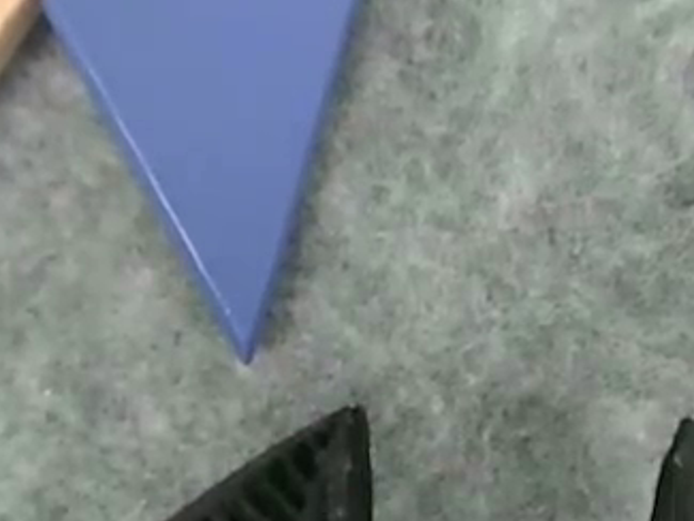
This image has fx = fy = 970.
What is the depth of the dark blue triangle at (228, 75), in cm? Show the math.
Real span: about 3.2 cm
Opposite edges: (52, 24), (324, 104)
Span in the image = sqrt((324 - 52)^2 + (104 - 24)^2) = 284 px
Depth = focal length * real span / span in the image = 970 * 3.2 / 284 = 10.9 cm
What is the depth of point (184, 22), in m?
0.112
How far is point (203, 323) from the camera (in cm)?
12.4
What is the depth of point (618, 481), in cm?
13.7
